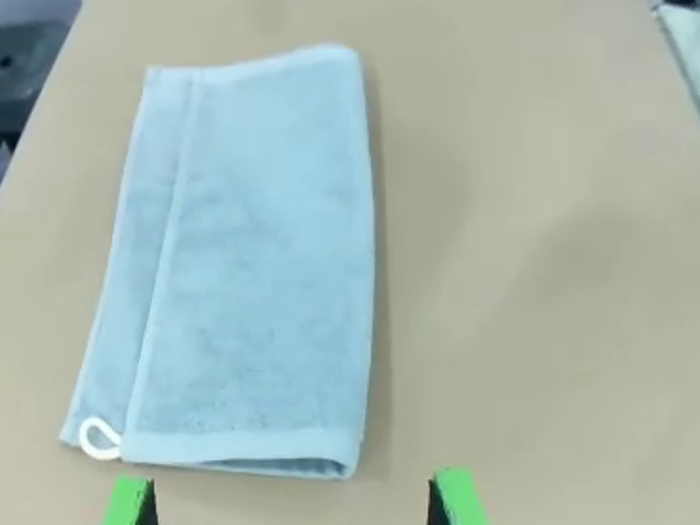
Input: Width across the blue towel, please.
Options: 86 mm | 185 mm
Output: 185 mm
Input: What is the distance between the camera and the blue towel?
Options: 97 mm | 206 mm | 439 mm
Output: 439 mm
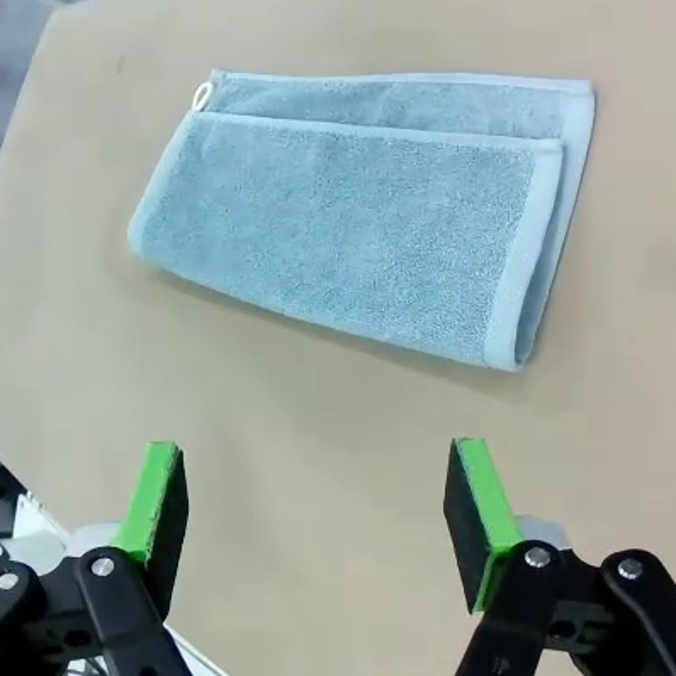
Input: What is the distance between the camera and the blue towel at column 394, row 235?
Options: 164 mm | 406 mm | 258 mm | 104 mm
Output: 406 mm
